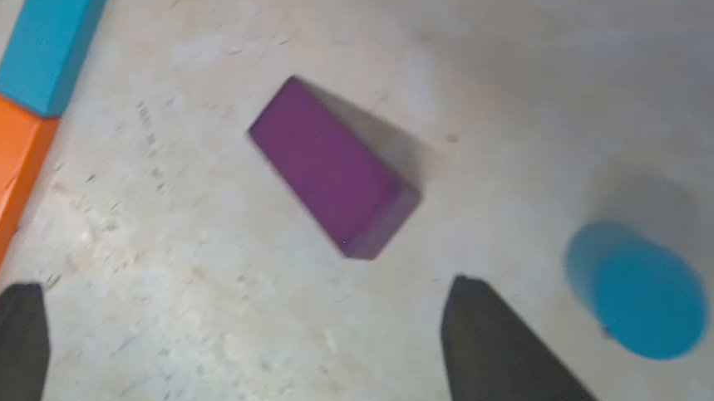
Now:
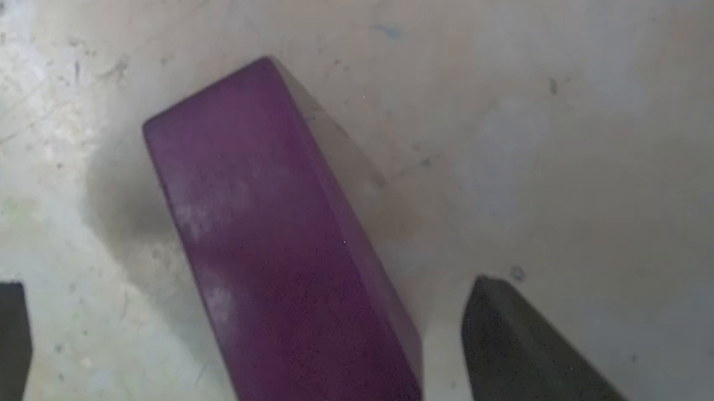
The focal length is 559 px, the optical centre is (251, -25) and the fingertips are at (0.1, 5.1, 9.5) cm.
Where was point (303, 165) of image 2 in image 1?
[327, 122]
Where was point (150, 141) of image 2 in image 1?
[248, 127]
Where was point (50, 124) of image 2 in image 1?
[204, 151]
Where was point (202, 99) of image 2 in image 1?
[266, 99]
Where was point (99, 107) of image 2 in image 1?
[225, 133]
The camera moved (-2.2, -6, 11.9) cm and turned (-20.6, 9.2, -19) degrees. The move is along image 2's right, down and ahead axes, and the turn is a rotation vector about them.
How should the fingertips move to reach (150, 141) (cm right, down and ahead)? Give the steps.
In image 1: (248, 127)
Lens distortion: small
Corrected for the turn = (248, 127) rotated by (20.6, -9.2, 19) degrees = (143, -98)
Shift in y = -98 − 141 = -239 px
Pixels from centre = -98 − (-25) = -73 px
Depth = (focal length × move down − pixels from centre × move ahead) / shift = (559 × (-6) − (-73) × 11.9) / (-239) = (-3354 − (-868.7)) / (-239) = -2485.3 / (-239) = 10.4 cm
Right of the camera ≈ -1.9 cm
Down from the camera ≈ 2.9 cm
Offset = (right, down, depth) − fingertips = (-1.9, 2.9, 10.4) − (0.1, 5.1, 9.5) = (-2.0, -2.2, 0.9) cm
Between the fingers? no
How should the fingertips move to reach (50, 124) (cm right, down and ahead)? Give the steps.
In image 1: (204, 151)
Lens distortion: small
Corrected for the turn = (204, 151) rotated by (20.6, -9.2, 19) degrees = (94, -90)
Shift in y = -90 − 124 = -214 px
Pixels from centre = -90 − (-25) = -65 px
Depth = (focal length × move down − pixels from centre × move ahead) / shift = (559 × (-6) − (-65) × 11.9) / (-214) = (-3354 − (-773.5)) / (-214) = -2580.5 / (-214) = 12.1 cm
Right of the camera ≈ -4.3 cm
Down from the camera ≈ 3.0 cm
Offset = (right, down, depth) − fingertips = (-4.3, 3.0, 12.1) − (0.1, 5.1, 9.5) = (-4.4, -2.1, 2.6) cm
Between the fingers? no
